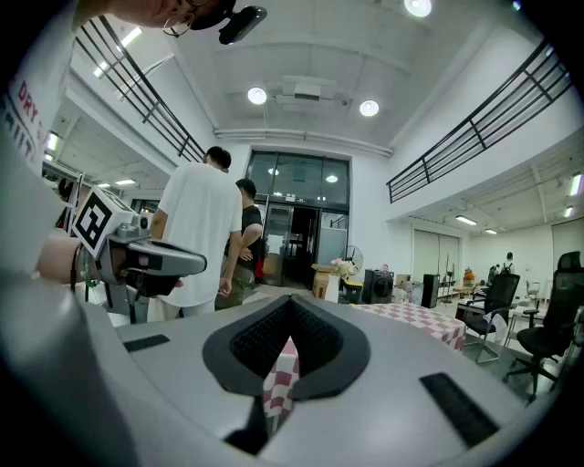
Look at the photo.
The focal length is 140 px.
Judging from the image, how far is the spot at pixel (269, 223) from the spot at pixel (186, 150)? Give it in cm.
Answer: 308
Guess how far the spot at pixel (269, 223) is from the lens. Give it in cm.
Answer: 407
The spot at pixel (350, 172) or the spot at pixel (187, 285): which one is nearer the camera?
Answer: spot at pixel (187, 285)
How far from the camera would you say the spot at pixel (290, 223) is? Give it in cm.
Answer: 403
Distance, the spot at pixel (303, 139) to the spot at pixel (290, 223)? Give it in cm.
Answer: 280
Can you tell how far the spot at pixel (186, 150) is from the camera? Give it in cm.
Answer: 277
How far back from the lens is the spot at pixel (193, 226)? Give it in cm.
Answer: 58
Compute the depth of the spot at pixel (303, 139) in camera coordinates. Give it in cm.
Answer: 401
